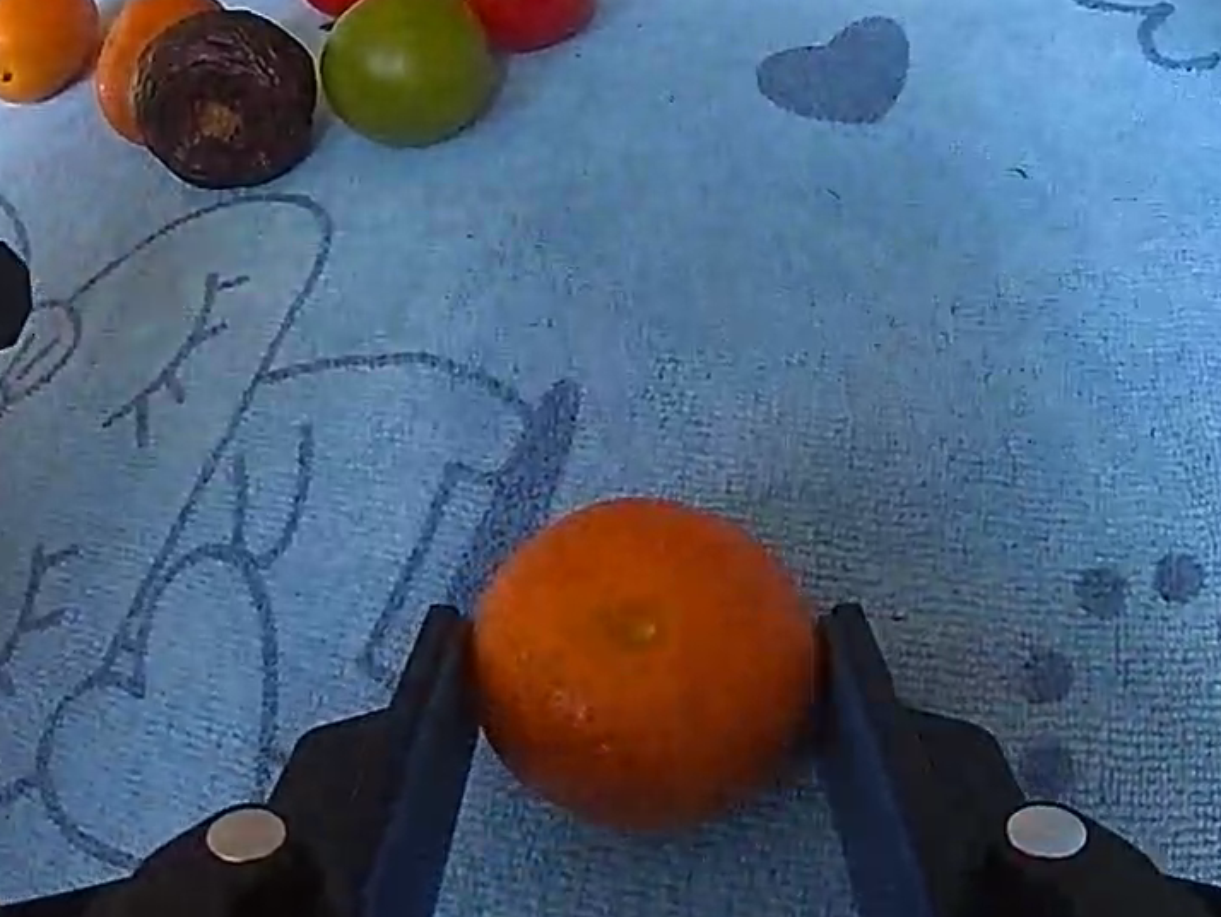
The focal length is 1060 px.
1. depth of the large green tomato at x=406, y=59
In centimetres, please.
Its depth is about 19.9 cm.
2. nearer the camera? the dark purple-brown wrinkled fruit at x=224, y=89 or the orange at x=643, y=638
Closer: the orange
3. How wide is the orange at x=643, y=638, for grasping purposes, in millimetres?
Around 37 mm, I'd say.
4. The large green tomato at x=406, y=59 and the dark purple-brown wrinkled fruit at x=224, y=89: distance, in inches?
Somewhere around 1.6 in.
